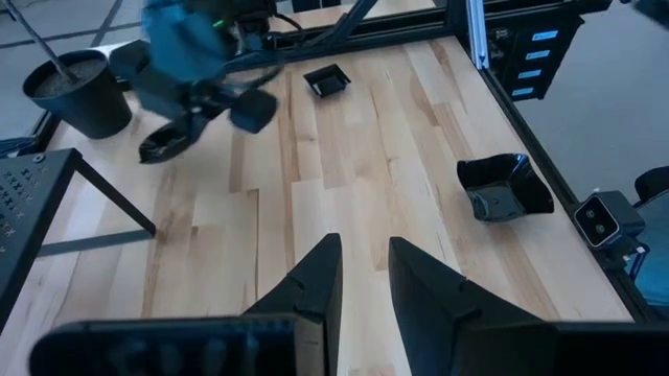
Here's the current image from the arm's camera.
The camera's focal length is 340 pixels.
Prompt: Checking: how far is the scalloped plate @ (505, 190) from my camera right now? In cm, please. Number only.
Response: 40.4

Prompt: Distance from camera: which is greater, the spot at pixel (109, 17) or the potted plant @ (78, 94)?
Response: spot at pixel (109, 17)

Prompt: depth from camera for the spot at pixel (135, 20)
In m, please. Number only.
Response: 2.601

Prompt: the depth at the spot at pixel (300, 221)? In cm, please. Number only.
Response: 41.6

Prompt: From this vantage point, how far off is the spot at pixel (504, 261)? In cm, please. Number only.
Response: 36.0

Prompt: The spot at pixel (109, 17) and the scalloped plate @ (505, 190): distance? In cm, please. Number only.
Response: 332.5

